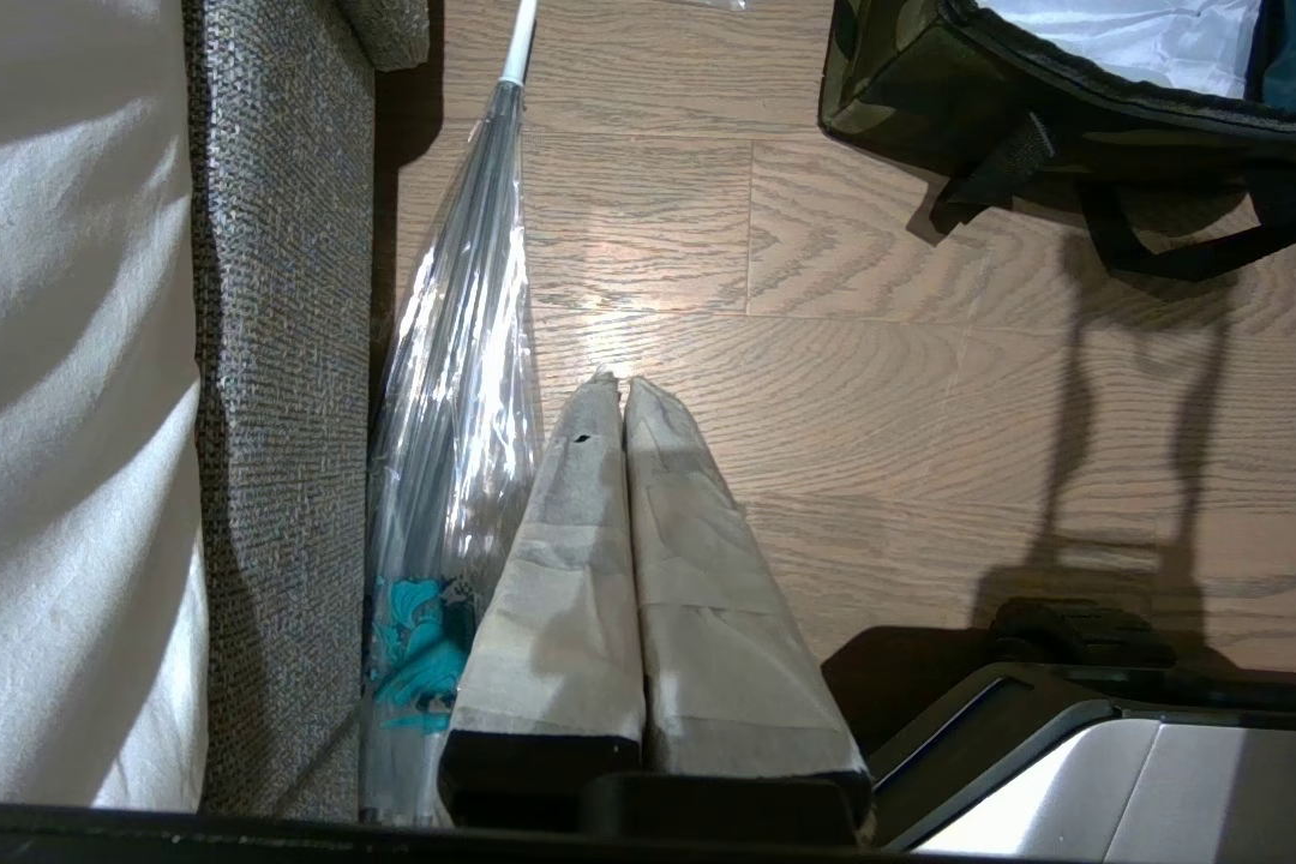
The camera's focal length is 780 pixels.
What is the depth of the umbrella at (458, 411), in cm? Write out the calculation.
True size: about 10.9 cm
Edge pixels: (382, 408), (535, 416)
Size in pixels = sqrt((535 - 382)^2 + (416 - 408)^2) = 153 px
Depth = focal length * true size / size in pixels = 780 * 10.9 / 153 = 55.6 cm
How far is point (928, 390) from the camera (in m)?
0.587
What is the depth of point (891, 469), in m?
0.589
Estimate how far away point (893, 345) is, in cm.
58.7
